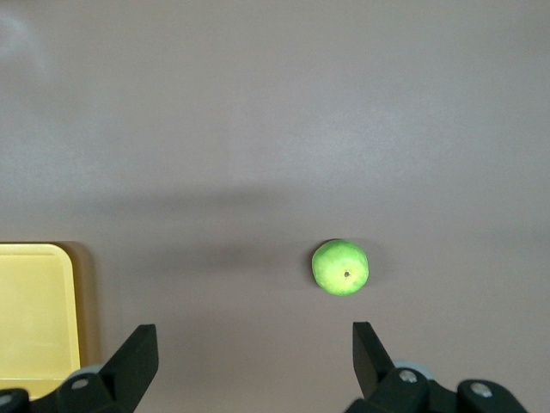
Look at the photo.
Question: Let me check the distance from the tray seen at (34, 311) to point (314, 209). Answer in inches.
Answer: 19.1 inches

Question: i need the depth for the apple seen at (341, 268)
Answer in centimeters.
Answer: 44.5 centimeters

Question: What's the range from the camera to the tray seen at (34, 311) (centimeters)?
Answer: 54.1 centimeters

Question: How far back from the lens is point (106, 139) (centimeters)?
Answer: 50.6 centimeters

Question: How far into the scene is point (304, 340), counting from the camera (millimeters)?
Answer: 530 millimeters

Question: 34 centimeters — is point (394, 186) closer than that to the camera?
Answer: no

